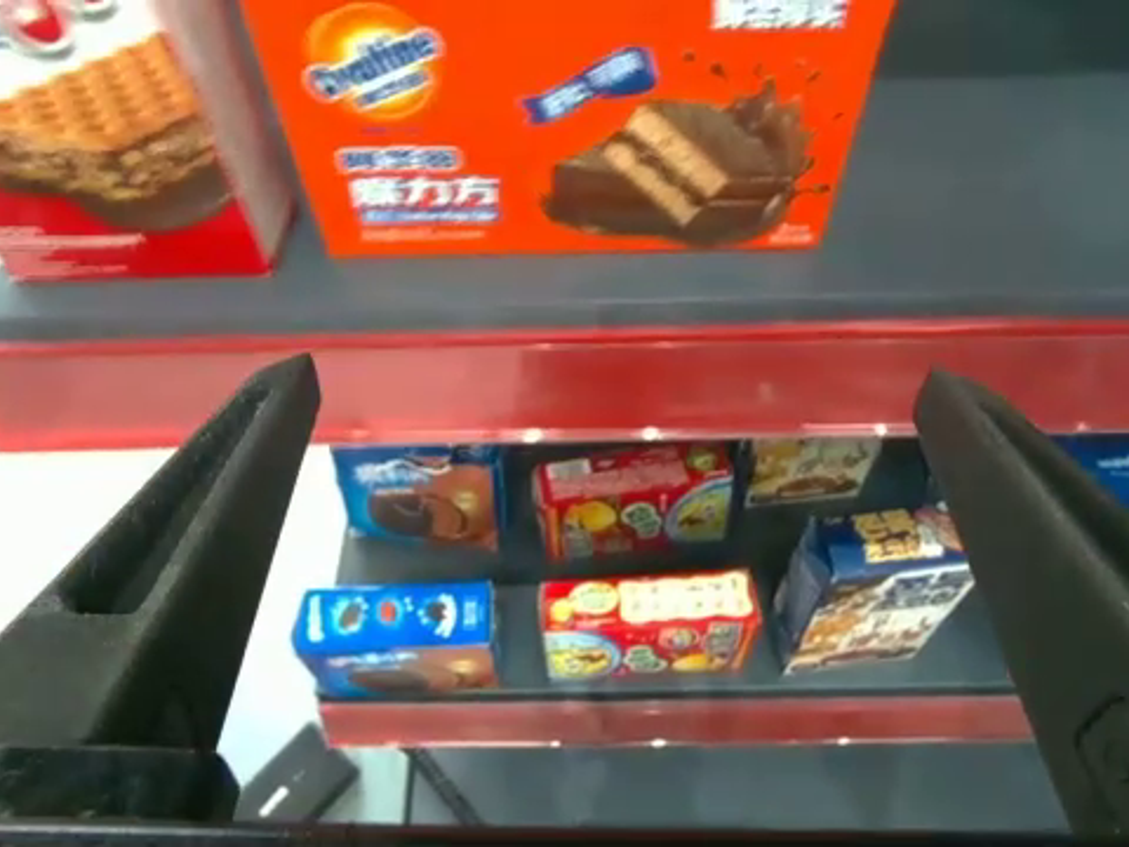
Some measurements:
In the depth comparison of the orange box at pixel x=572, y=125 and the blue snack box at pixel x=391, y=638, the closer one is the orange box.
Taking depth into account, the blue snack box at pixel x=391, y=638 and the orange box at pixel x=572, y=125 are 381 mm apart.
In real life, the blue snack box at pixel x=391, y=638 is about 132 mm long.
